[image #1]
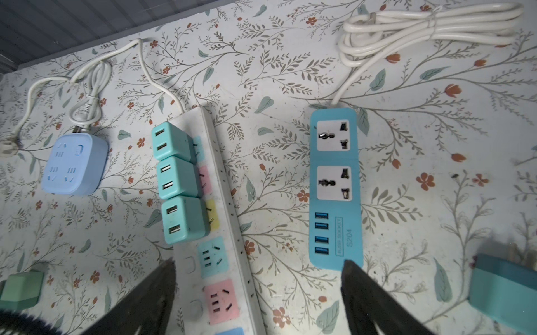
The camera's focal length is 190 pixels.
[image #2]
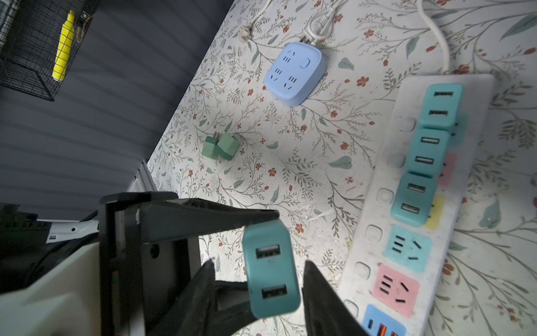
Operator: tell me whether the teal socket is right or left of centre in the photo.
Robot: right
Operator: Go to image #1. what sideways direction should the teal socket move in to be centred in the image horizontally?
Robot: right
